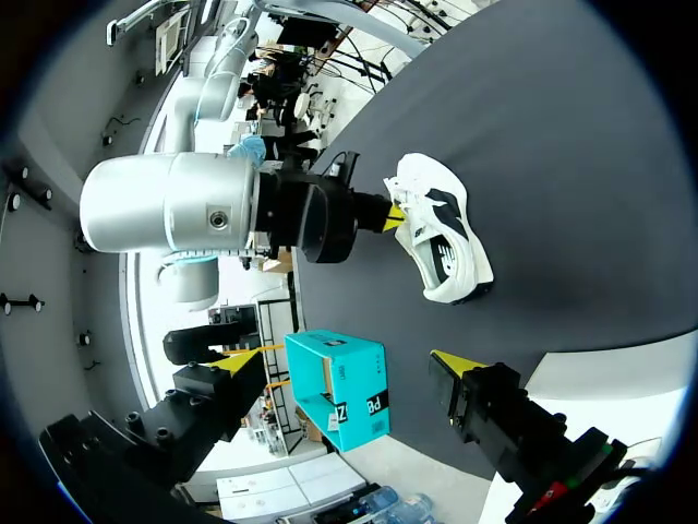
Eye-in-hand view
Is pixel (x=159, y=234) further back in the scene than pixel (x=303, y=394)? Format: JSON

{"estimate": false}

What is the Euclidean distance between pixel (x=422, y=376) and pixel (x=159, y=234) (inches)? Format: JSON

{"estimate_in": 20.3}

From this vantage point, how far off is pixel (x=422, y=376) (inches)? Format: JSON

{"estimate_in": 17.6}

Is pixel (x=484, y=128) further away from the camera than pixel (x=283, y=117)? Format: JSON

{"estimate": false}

Checking: how far is pixel (x=309, y=86) from pixel (x=283, y=117) (inches)? Format: JSON

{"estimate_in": 38.5}

